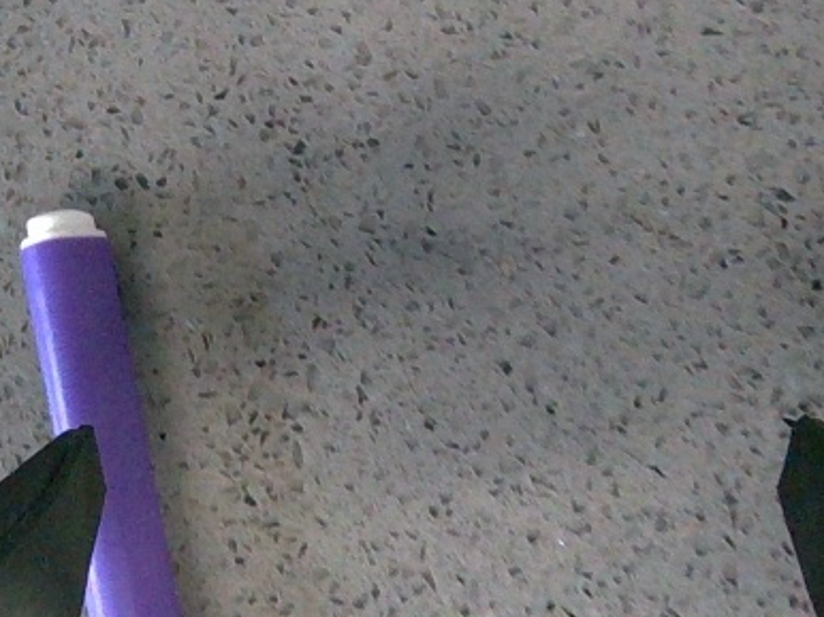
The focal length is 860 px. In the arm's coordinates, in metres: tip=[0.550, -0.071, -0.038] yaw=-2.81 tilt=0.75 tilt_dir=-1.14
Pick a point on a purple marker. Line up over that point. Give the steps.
Purple marker: pixel (65, 252)
Where the gripper would land: (420, 459)
Offset right in the image ≈ -0.061 m
Offset up in the image ≈ 0.034 m
Image right, in the arm's axes = (cos(yaw), sin(yaw)) = (cos(-2.81), sin(-2.81)) = (-0.946, -0.326)
Image up, in the arm's axes = (-sin(yaw), cos(yaw)) = (0.326, -0.946)
Move = offset right × image right + offset up × image up = -0.061 × (-0.946, -0.326) + 0.034 × (0.326, -0.946) = (0.069, -0.012) m
Target = tip + move = (0.550, -0.071) + (0.069, -0.012) = (0.619, -0.083) m
Length of the move = √(0.069² + (-0.012)²) = 0.070 m
Lined up to begin with (within 0.02 m)? 0.070 ≥ 0.02, so no
